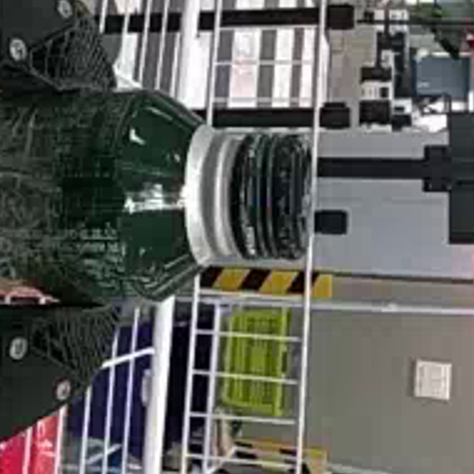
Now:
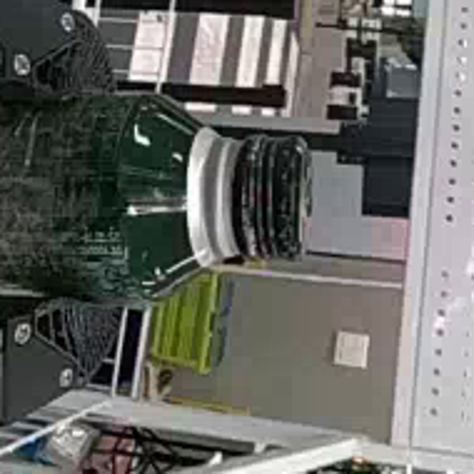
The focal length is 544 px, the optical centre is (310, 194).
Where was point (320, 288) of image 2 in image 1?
[393, 314]
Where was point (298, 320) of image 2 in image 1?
[371, 350]
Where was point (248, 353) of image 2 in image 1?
[319, 388]
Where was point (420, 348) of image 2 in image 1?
out of view
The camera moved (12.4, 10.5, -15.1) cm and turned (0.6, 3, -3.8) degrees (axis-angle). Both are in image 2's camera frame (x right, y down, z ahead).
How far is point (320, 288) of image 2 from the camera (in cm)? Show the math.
In image 1: (393, 314)
Lens distortion: small
With the camera's turn undone = (393, 314) rotated by (-0.6, -3, 3.8) degrees = (356, 324)
Disparity in x = 356 - 320 = 36 px
Pixels from centre = 356 - 310 = 46 px
Depth = (focal length × move right - pixels from centre × move ahead) / disparity = (544 × 12.4 - 46 × (-15.1)) / 36 = (6745.6 - (-694.6)) / 36 = 7440.2 / 36 = 206.7 cm
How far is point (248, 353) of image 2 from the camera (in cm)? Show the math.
In image 1: (319, 388)
Lens distortion: small
With the camera's turn undone = (319, 388) rotated by (-0.6, -3, 3.8) degrees = (277, 394)
Disparity in y = 394 - 353 = 41 px
Pixels from centre = 394 - 194 = 200 px
Depth = (focal length × move down - pixels from centre × move ahead) / disparity = (544 × 10.5 - 200 × (-15.1)) / 41 = (5712 - (-3020)) / 41 = 8732 / 41 = 213.0 cm
